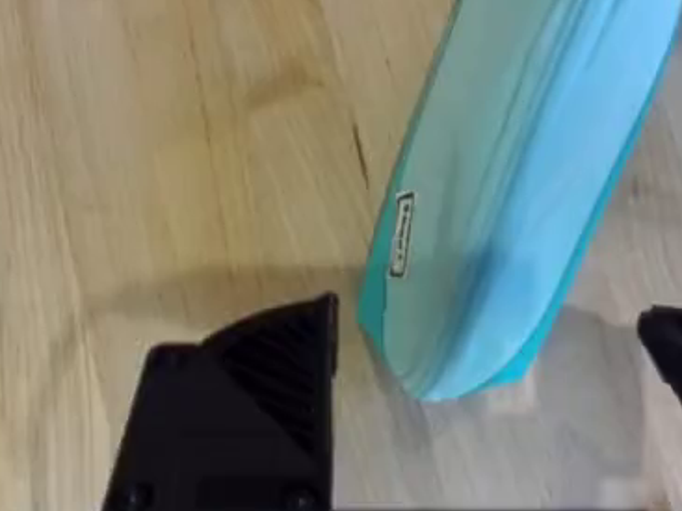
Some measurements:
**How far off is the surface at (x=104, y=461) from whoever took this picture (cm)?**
29.7 centimeters

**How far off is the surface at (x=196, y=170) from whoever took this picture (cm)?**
31.4 centimeters

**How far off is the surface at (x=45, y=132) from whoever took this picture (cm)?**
32.0 centimeters

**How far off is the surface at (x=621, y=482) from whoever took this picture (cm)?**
28.4 centimeters

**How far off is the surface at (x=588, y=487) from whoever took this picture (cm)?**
28.4 centimeters

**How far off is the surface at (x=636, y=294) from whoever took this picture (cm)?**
29.5 centimeters

